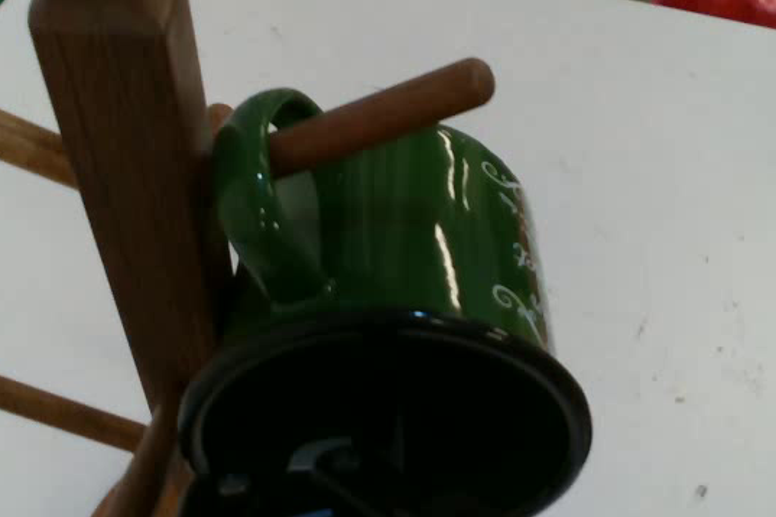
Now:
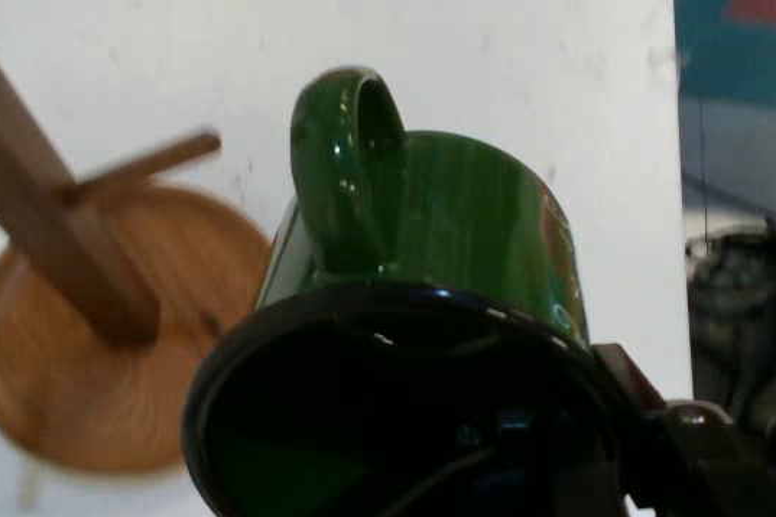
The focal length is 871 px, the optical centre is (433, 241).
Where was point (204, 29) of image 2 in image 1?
hidden
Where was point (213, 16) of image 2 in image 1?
hidden
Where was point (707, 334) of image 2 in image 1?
out of view
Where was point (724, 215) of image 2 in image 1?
out of view
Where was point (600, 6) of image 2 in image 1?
[759, 315]
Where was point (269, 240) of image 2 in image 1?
hidden
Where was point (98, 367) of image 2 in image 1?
out of view
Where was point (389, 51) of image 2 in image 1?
hidden
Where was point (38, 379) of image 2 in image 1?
out of view
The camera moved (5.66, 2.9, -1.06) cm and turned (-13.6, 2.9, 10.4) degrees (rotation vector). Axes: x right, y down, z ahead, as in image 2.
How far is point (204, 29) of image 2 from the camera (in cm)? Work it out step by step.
Same point in image 1: hidden, so can't triangulate
Depth by eye ≈ 50.6 cm
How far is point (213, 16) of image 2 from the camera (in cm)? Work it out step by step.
Same point in image 1: hidden, so can't triangulate
Depth by eye ≈ 51.1 cm
